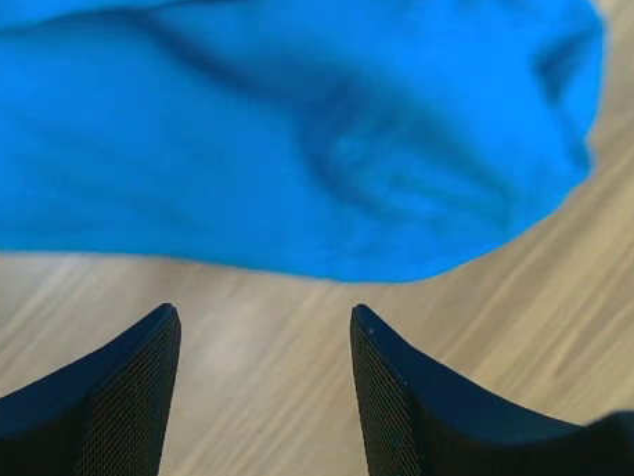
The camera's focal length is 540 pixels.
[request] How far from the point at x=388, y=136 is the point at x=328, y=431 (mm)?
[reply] 129mm.
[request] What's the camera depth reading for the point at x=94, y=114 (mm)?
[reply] 168mm.
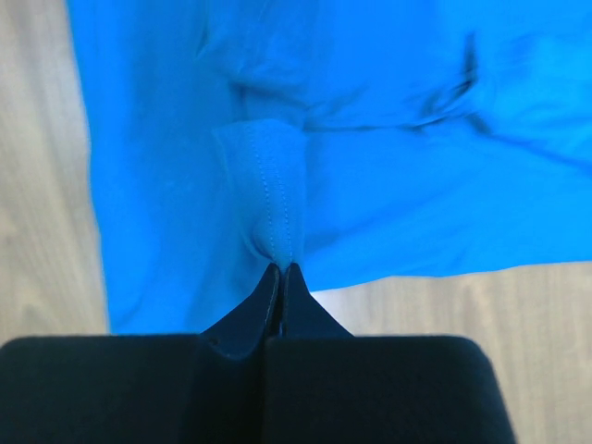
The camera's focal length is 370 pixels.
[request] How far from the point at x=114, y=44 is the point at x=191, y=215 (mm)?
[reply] 101mm.
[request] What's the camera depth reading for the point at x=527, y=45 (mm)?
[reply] 230mm.
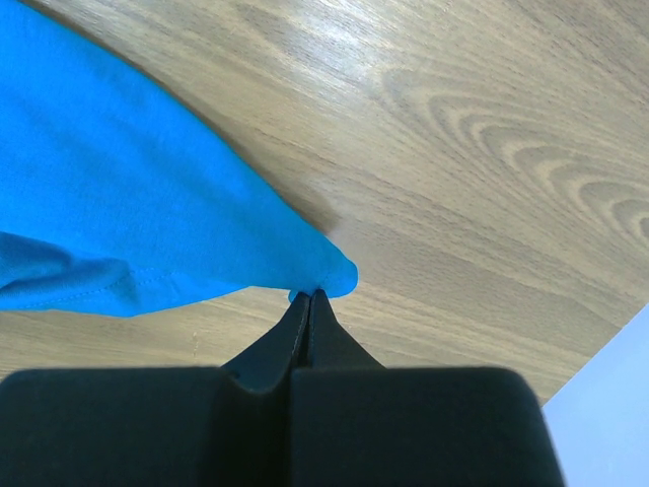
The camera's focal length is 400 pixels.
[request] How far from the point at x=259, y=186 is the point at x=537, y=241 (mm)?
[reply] 148mm.
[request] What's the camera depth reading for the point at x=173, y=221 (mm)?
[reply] 160mm.
